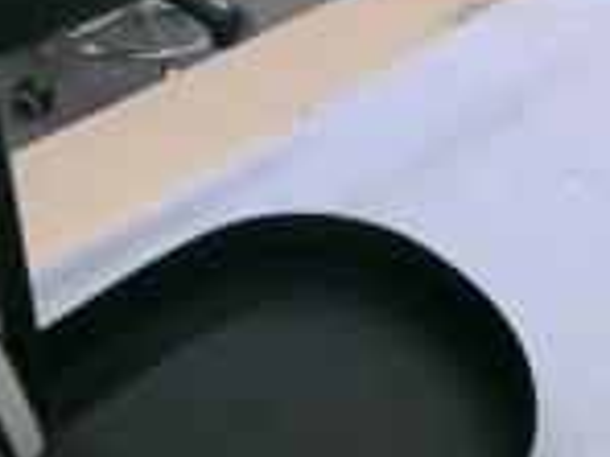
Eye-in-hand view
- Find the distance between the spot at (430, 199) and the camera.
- 41.5cm or so.
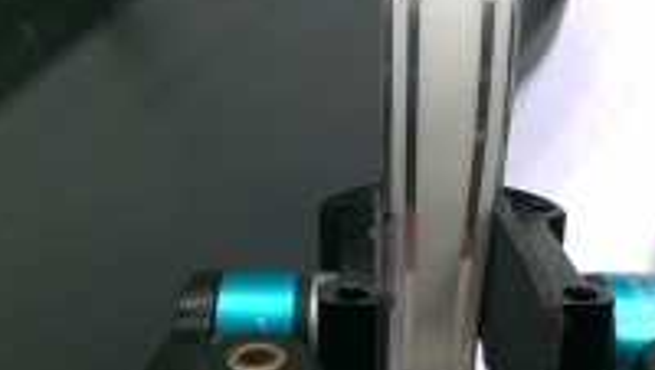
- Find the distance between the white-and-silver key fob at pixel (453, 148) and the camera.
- 8.7cm or so.
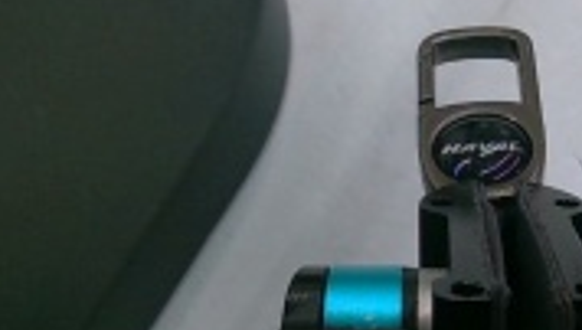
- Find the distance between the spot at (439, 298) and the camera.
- 8.0cm or so.
